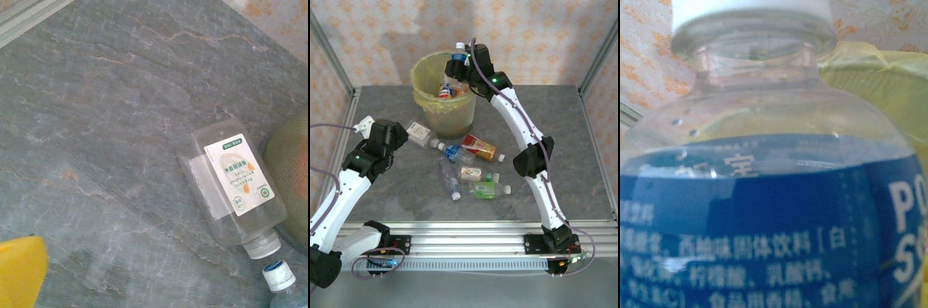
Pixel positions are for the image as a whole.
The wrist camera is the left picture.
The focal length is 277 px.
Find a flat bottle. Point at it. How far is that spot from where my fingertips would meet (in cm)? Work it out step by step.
Where the fingertips would meet: at (180, 243), depth: about 9.4 cm
Flat bottle: at (235, 183), depth: about 31.9 cm
Forward = object depth - fingertip depth = 31.9 - 9.4 = 22.5 cm
Right of the fingertips: about 6.6 cm
Down from the fingertips: about 1.4 cm
Distance = sqrt(forward^2 + right^2 + down^2) = sqrt(22.5^2 + 6.6^2 + 1.4^2) = 23.5 cm
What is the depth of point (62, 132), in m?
0.328
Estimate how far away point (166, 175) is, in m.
0.350
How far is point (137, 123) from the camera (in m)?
0.365
